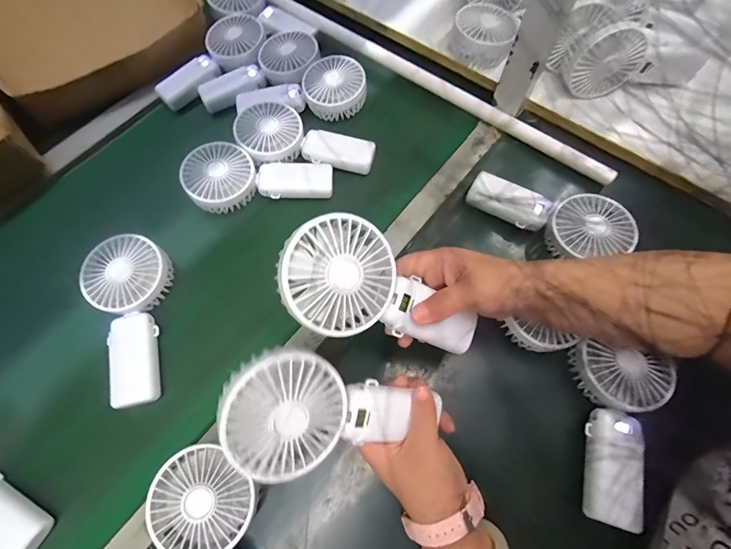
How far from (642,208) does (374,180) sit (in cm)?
34.9

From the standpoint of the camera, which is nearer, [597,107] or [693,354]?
[693,354]

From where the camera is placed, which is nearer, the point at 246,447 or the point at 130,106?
the point at 246,447

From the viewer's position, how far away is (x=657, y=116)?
1.691ft

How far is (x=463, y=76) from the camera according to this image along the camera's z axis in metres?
0.521

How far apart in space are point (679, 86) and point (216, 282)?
653 millimetres

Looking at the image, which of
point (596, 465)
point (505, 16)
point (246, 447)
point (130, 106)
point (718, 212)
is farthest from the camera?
point (130, 106)

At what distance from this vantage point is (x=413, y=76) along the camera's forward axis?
20.95 inches

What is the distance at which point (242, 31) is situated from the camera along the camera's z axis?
54.1 cm

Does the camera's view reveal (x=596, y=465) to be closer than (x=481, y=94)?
Yes

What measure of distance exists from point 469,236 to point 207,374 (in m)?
0.357

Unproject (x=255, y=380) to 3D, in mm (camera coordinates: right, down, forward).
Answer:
(-73, 70, 245)

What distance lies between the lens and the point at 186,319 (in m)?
0.442

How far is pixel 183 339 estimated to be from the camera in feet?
1.425

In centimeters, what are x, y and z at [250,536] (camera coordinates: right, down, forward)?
(-10.6, 24.2, 34.1)

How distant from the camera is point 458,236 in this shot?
454mm

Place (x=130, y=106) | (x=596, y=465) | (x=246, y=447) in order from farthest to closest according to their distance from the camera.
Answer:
(x=130, y=106), (x=596, y=465), (x=246, y=447)

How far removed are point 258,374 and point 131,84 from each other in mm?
525

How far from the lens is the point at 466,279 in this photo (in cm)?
30.0

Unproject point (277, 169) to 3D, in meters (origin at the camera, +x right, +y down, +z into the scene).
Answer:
(-0.113, -0.134, 0.472)

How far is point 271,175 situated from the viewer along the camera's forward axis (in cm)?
47.1

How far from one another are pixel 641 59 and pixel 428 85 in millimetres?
258

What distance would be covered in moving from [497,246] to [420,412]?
23.8 centimetres
